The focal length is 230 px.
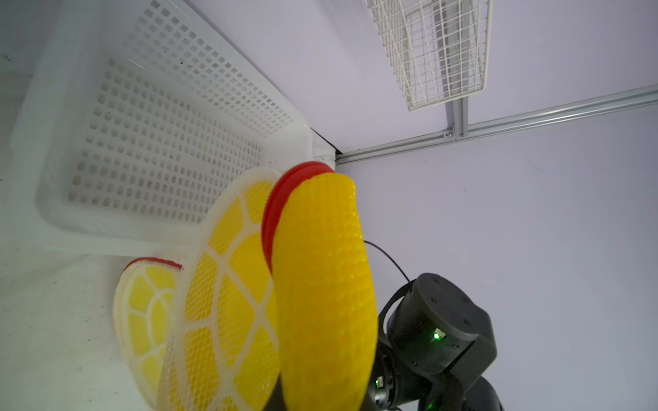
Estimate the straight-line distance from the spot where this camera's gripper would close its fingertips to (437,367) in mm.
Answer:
148

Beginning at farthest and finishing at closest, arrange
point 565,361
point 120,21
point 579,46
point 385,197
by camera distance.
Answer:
point 385,197 → point 565,361 → point 579,46 → point 120,21

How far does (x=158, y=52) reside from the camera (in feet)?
1.02

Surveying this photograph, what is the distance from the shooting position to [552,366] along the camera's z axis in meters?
0.49

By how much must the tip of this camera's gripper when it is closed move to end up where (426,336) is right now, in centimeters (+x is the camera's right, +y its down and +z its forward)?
(7.9, 4.7, 8.4)

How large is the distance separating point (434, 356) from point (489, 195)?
1.872 ft

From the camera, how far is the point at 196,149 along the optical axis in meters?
0.38

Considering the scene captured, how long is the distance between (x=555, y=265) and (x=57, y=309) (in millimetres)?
843

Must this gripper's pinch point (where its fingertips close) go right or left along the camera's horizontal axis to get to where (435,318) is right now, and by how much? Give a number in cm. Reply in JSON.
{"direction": "right", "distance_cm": 8.4}

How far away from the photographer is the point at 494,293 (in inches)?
22.26

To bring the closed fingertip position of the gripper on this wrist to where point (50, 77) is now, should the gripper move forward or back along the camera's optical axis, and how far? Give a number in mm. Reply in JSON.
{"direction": "forward", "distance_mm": 79}

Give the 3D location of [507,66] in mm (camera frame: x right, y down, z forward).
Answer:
(364, -251, 455)

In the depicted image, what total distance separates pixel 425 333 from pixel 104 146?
0.39 metres

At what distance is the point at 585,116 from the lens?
21.27 inches

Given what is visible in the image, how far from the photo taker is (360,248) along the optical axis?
75 mm

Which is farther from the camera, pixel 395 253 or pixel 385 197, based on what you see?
pixel 385 197

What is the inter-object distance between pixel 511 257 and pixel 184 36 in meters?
0.76

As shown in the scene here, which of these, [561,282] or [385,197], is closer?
[561,282]

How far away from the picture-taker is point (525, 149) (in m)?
0.59

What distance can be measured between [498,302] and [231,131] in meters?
0.70

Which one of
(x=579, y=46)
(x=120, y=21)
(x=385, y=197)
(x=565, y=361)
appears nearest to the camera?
(x=120, y=21)

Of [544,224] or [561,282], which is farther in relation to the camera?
[544,224]

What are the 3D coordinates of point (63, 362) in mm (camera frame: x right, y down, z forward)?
(-269, 156, 238)

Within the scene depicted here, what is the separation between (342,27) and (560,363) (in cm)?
75.8

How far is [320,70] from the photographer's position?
46.8 centimetres

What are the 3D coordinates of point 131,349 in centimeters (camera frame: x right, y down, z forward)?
(-21.0, 15.1, 25.2)

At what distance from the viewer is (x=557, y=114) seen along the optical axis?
55.9 centimetres
